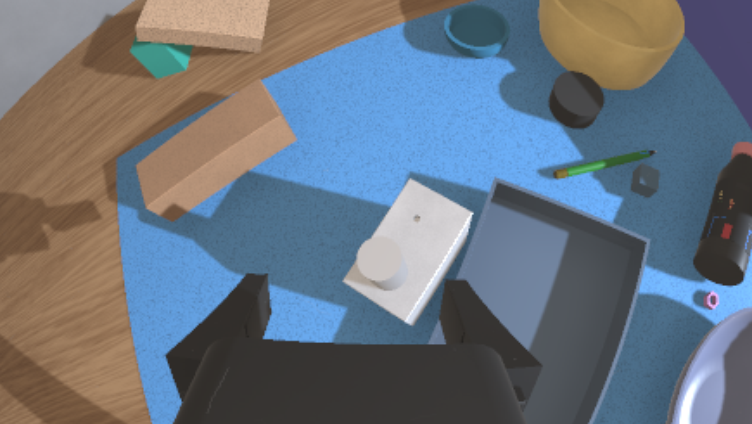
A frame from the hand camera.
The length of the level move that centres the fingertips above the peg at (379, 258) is 0.024 metres.
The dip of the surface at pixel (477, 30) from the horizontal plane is 1 deg.
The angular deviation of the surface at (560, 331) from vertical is 90 deg.
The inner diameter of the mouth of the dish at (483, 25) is 0.055 metres.
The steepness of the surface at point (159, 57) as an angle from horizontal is 90 deg.
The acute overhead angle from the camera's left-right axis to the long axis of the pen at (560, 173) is 10 deg.
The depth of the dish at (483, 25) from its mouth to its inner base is 0.015 metres.
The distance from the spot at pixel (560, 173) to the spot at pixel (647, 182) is 0.076 metres.
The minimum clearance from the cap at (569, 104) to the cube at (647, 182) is 0.055 metres.
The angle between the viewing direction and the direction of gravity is 21 deg.
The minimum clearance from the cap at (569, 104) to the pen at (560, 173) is 0.033 metres.
